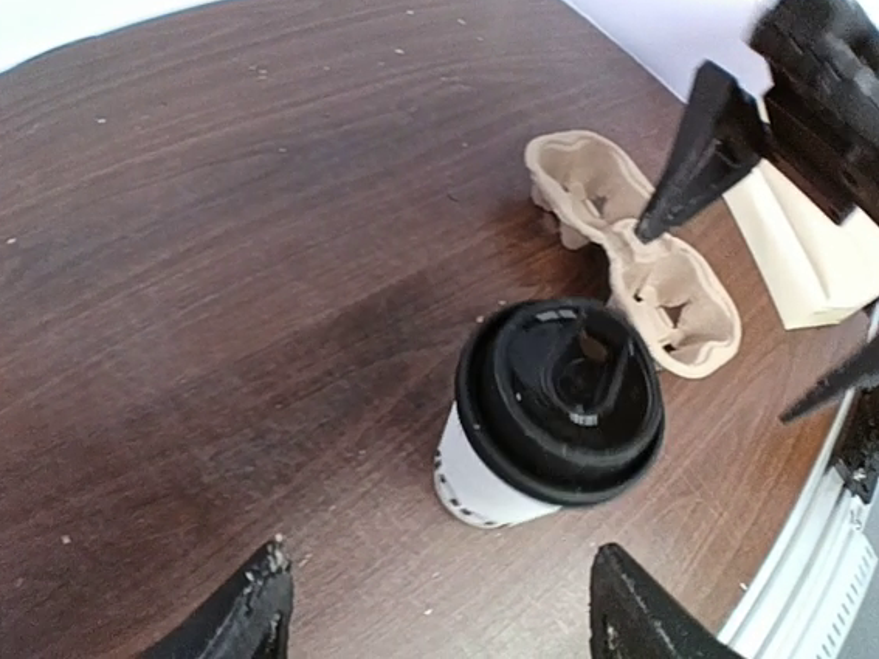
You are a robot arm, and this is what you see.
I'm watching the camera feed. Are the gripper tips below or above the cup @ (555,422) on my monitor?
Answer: below
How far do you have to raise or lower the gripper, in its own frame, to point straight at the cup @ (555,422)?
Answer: down by 25 millimeters
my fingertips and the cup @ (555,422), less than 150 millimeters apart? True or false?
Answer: true
